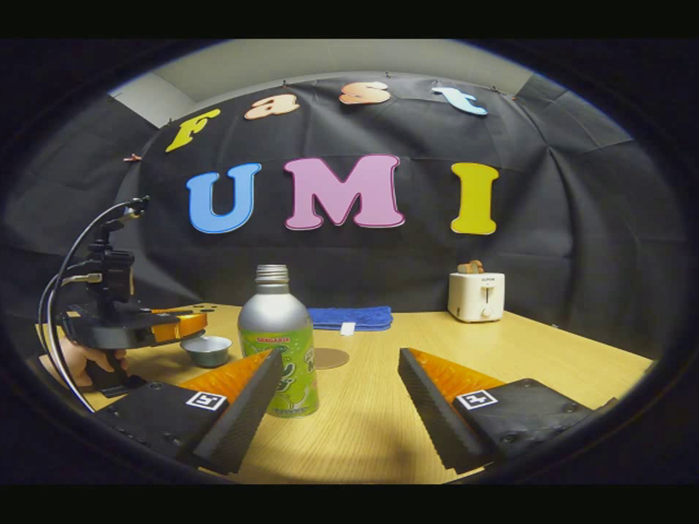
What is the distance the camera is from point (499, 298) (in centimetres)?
47.5

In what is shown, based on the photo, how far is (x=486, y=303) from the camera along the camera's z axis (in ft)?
1.583

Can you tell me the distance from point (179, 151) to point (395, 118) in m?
0.857

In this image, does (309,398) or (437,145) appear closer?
(309,398)

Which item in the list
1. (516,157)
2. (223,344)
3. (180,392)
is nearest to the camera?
(180,392)

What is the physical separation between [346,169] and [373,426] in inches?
28.05

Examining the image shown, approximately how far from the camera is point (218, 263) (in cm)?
71.3

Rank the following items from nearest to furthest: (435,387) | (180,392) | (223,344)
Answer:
(180,392) < (435,387) < (223,344)

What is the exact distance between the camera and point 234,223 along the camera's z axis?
0.684 m

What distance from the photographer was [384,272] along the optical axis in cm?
70.0

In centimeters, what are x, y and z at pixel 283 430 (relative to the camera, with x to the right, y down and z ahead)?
(-6.3, 18.7, 16.2)

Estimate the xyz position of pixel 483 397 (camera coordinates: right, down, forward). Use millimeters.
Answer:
(55, 61, 66)

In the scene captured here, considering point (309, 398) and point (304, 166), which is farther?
point (304, 166)

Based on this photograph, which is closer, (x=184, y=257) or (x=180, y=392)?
(x=180, y=392)

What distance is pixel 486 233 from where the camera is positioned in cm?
62.7

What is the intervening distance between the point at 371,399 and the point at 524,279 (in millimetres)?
680

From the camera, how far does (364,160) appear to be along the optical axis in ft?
2.158

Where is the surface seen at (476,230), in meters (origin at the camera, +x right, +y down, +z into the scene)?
(0.391, -0.112, 0.630)

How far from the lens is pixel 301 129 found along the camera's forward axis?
2.181 feet

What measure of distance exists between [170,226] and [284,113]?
0.643 metres

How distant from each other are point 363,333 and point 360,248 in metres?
0.297

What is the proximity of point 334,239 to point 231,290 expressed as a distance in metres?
0.418

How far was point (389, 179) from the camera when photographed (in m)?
0.656
